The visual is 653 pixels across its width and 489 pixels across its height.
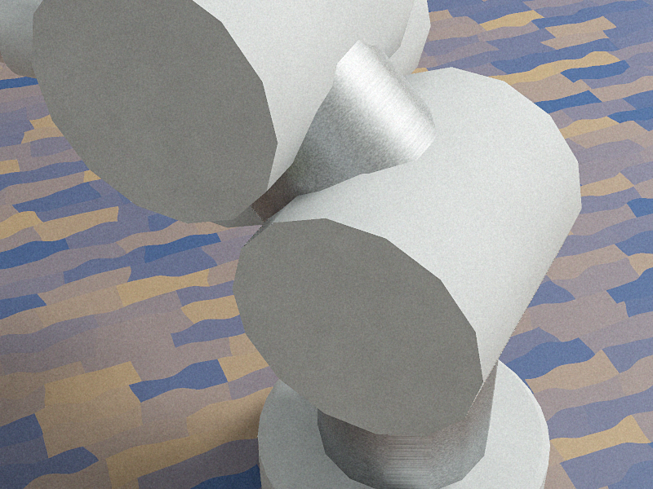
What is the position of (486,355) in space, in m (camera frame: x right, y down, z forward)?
(0.060, 0.042, 0.426)

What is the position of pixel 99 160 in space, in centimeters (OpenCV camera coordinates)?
(-9.1, -3.4, 45.8)

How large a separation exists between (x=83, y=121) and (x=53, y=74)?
2.2cm

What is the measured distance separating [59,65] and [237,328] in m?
0.261

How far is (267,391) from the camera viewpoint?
2.051 ft

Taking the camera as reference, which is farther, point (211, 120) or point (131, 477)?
point (131, 477)

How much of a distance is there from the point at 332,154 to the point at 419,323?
0.072 metres

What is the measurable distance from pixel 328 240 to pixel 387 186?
3.2cm

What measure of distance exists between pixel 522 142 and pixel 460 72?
0.046m

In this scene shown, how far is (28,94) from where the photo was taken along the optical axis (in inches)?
33.71

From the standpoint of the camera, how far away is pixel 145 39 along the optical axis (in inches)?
15.98

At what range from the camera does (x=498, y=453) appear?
0.547 meters

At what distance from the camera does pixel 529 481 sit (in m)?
0.534

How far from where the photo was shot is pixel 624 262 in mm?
707

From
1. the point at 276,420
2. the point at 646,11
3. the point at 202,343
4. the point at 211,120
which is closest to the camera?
the point at 211,120

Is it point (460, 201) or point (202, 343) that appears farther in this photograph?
point (202, 343)

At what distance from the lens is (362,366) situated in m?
0.455

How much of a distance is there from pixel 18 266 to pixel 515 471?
0.339 metres

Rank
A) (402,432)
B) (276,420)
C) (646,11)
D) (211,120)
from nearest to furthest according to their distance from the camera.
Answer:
(211,120) → (402,432) → (276,420) → (646,11)

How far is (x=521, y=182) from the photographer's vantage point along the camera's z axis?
45.8cm

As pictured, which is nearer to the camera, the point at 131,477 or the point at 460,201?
the point at 460,201

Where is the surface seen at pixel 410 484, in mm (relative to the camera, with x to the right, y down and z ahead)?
(39, 111, 525)

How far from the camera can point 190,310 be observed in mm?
675
